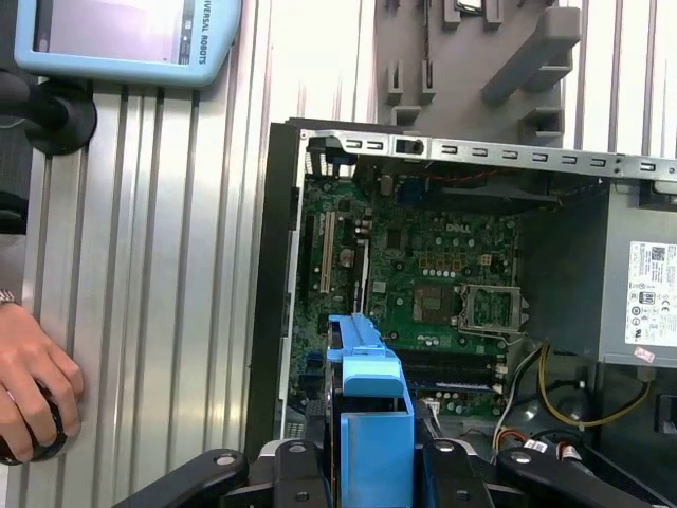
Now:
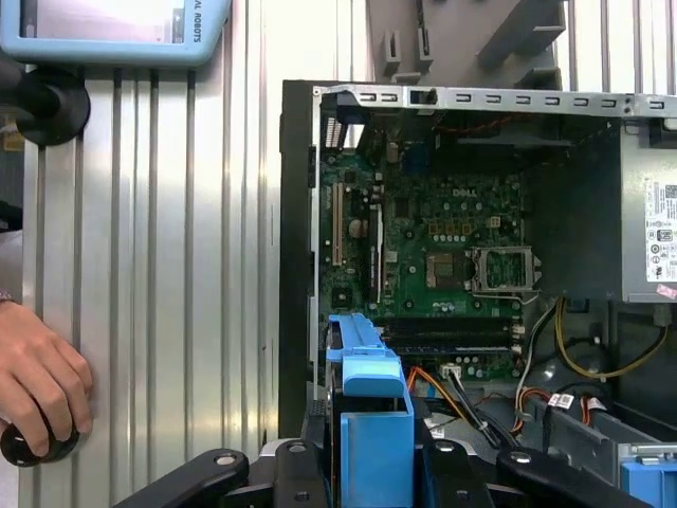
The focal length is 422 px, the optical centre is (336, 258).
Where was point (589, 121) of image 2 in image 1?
[578, 177]
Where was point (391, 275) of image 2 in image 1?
[378, 306]
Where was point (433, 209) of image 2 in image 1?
[425, 242]
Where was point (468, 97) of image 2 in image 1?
[454, 149]
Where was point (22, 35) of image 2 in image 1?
[35, 49]
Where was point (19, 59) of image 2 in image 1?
[31, 72]
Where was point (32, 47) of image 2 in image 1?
[44, 61]
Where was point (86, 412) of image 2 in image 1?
[74, 415]
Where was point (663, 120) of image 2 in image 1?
[653, 182]
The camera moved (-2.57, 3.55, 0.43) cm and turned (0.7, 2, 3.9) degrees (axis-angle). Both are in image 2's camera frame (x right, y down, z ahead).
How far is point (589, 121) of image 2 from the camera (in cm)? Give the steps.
Same point in image 1: (578, 177)
Lens distortion: small
Corrected for the turn = (578, 177) rotated by (-0.7, -2, -3.9) degrees = (553, 168)
Disparity in y = 168 - 121 = 47 px
Pixels from centre = 168 - 258 = -90 px
Depth = (focal length * move down - pixels from centre * move ahead) / disparity = (422 * 3.55 - (-90) * 0.43) / 47 = (1498.1 - (-38.7)) / 47 = 1536.8 / 47 = 32.7 cm
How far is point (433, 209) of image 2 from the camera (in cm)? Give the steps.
Same point in image 1: (425, 242)
Lens distortion: small
Corrected for the turn = (425, 242) rotated by (-0.7, -2, -3.9) degrees = (409, 242)
Disparity in y = 242 - 209 = 33 px
Pixels from centre = 242 - 258 = -16 px
Depth = (focal length * move down - pixels from centre * move ahead) / disparity = (422 * 3.55 - (-16) * 0.43) / 33 = (1498.1 - (-6.88)) / 33 = 1504.98 / 33 = 45.6 cm
